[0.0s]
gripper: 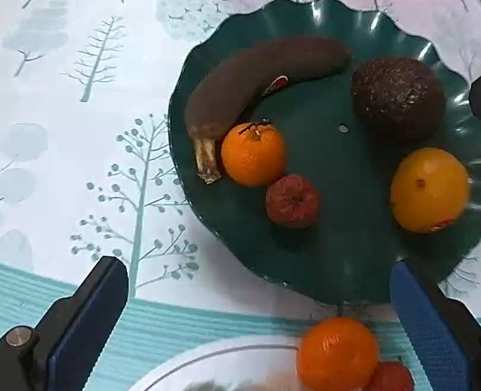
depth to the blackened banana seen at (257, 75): 0.228 metres.
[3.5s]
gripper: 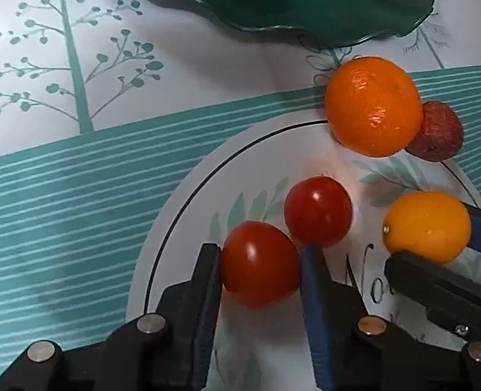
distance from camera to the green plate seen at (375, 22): 0.168 metres.
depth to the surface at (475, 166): 0.183 metres.
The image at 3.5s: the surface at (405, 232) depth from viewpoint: 0.122 metres.
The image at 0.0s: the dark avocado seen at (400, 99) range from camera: 0.206 metres.
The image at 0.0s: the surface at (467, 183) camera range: 0.194 metres.
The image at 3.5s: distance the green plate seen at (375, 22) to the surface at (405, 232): 0.115 metres.
